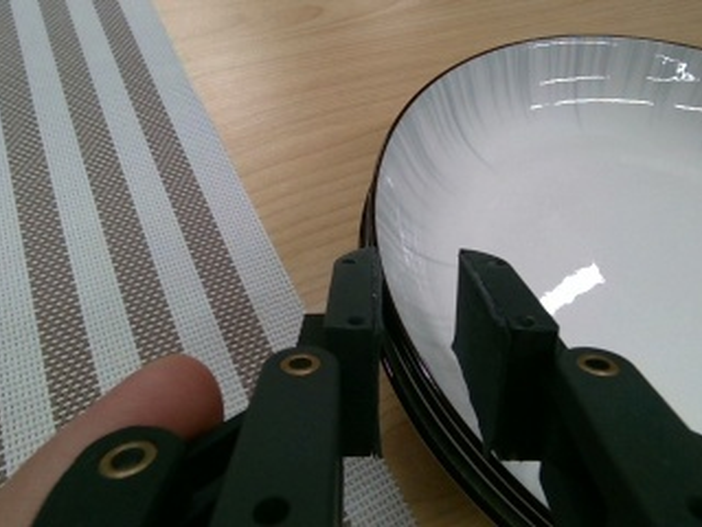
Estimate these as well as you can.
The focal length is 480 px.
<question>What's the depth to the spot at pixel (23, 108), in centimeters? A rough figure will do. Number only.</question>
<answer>19</answer>
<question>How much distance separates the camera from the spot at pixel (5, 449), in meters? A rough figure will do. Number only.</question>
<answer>0.12</answer>
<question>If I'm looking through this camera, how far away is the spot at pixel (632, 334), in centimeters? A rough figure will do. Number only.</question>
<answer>15</answer>
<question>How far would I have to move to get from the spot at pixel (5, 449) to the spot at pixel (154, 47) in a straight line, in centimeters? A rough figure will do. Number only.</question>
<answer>18</answer>
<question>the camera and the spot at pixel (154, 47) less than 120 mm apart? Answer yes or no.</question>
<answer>no</answer>
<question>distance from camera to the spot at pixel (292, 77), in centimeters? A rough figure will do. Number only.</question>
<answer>22</answer>
